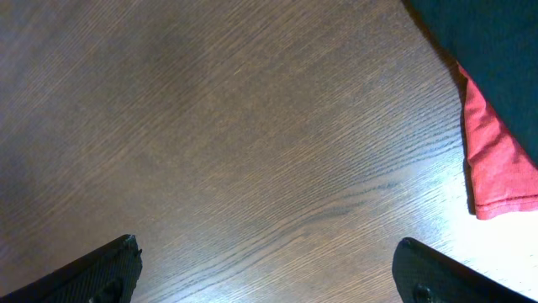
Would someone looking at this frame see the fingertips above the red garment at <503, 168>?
No
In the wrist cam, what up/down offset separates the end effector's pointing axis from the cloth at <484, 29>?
Up 69 millimetres
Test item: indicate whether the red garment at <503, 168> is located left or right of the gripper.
Right
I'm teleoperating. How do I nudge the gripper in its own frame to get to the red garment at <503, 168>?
Right 197 millimetres, down 36 millimetres, forward 128 millimetres
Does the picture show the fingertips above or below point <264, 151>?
Below
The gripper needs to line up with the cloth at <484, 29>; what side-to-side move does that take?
Right 162 millimetres
